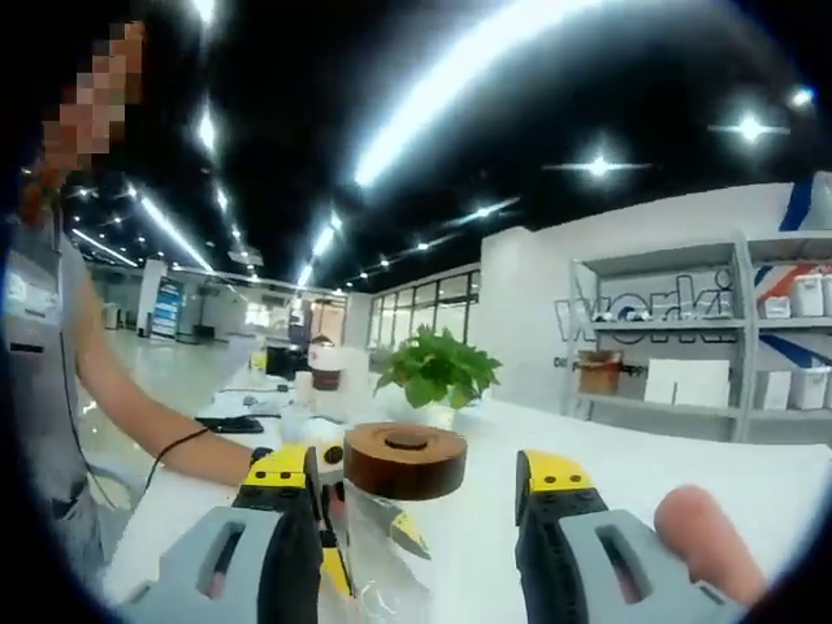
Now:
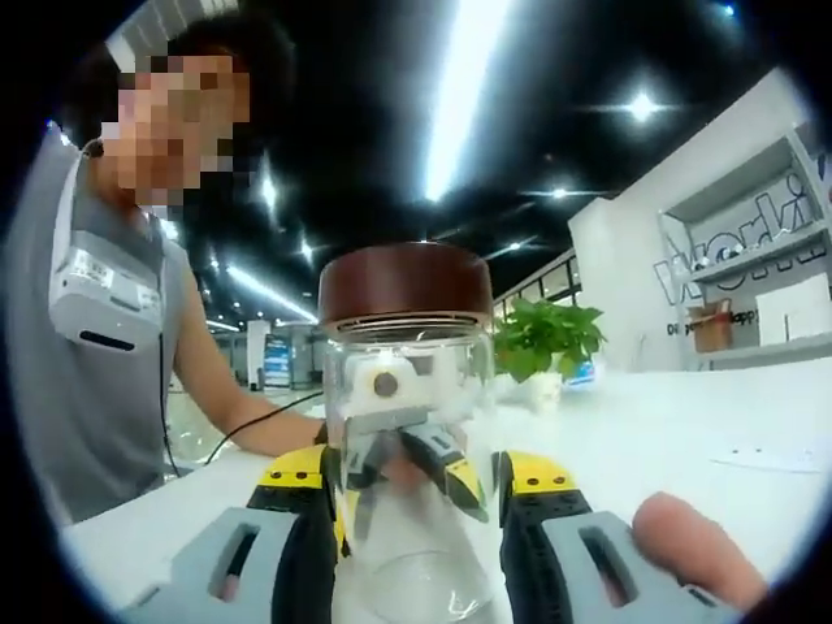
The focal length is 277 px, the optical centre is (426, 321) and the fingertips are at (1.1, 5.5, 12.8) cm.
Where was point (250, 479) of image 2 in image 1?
[196, 504]
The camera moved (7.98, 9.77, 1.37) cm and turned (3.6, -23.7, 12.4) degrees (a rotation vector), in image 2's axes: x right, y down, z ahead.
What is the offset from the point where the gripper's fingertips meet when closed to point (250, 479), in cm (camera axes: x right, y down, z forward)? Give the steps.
Same point in image 1: (196, 504)
Lens distortion: too large to triangulate
Estimated depth ~ 22.8 cm
Right of the camera ~ -20.0 cm
Down from the camera ~ 18.0 cm
Offset = (right, down, depth) - fingertips = (-20.0, 18.0, 22.8) - (1.1, 5.5, 12.8) = (-21.1, 12.5, 10.0) cm
Is that point where the fingertips would close? no
